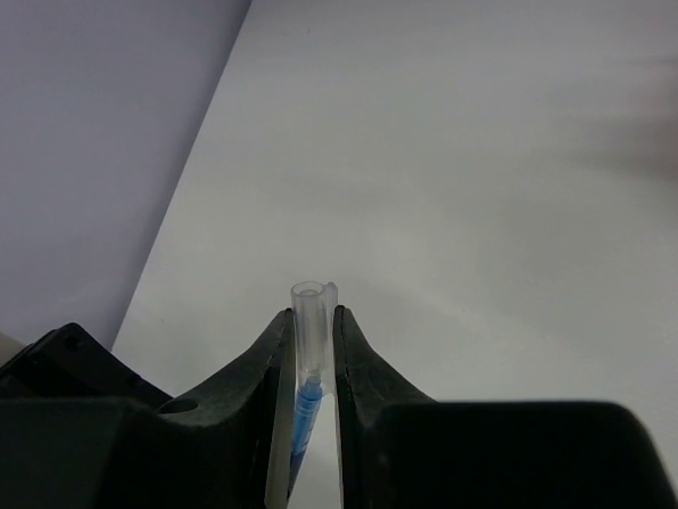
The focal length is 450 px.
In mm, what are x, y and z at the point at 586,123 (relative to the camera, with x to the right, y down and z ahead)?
(174, -92, 317)

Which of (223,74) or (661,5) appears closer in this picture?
(661,5)

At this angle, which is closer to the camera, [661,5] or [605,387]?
[605,387]

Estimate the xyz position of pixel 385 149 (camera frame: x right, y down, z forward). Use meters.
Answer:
(0.044, -0.100, 0.433)

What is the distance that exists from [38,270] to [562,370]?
25.29 inches

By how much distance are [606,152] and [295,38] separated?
1.445 feet

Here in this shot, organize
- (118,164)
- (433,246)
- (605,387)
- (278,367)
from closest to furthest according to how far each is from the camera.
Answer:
(278,367)
(605,387)
(433,246)
(118,164)

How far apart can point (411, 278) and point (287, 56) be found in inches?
15.18

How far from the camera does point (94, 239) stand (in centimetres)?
64.7

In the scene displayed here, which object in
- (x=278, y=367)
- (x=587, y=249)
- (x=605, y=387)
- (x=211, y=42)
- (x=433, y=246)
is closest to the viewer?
(x=278, y=367)

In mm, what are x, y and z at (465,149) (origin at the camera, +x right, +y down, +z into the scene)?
(105, -87, 375)

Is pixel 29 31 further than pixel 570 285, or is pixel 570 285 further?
pixel 29 31

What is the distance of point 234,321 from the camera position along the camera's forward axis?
0.502 m

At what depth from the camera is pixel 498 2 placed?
400mm

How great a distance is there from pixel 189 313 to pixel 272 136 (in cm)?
24.7

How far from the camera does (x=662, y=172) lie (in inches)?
10.95

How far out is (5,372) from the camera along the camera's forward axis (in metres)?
0.180

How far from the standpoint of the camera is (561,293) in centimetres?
29.4

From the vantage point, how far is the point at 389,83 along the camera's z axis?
18.01 inches

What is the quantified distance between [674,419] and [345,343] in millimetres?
229

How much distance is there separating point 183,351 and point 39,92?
37.7 cm

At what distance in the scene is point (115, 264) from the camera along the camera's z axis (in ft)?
2.213

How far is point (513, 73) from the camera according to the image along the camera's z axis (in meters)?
0.368
